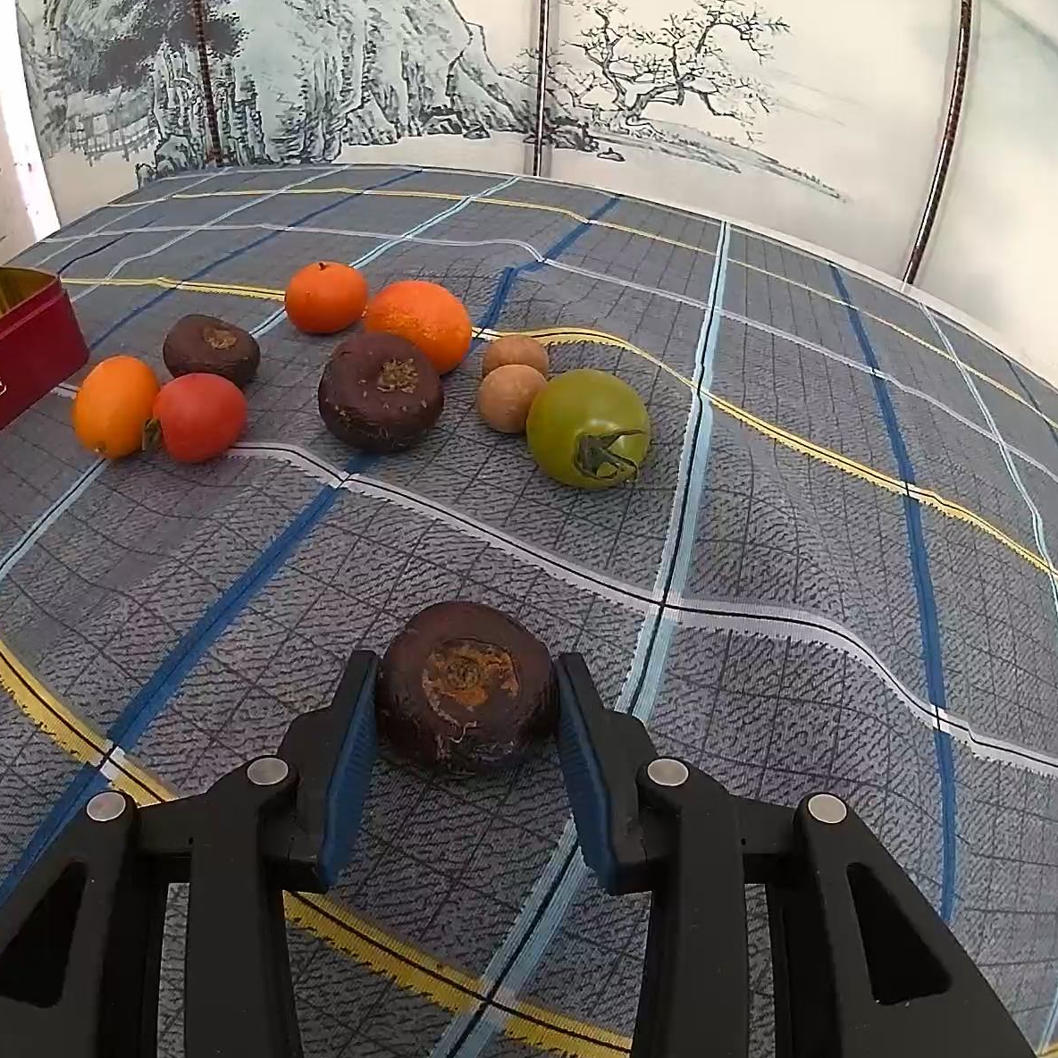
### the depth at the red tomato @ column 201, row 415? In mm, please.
Depth: 167 mm.

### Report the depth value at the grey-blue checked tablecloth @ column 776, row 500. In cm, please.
Looks like 15.5 cm.

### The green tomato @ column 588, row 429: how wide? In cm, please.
Maybe 3.8 cm.

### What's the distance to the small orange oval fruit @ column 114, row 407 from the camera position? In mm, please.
166 mm or so.

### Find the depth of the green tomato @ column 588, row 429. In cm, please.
Roughly 15.4 cm from the viewpoint.

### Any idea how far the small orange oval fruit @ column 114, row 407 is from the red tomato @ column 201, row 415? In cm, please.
roughly 3.8 cm

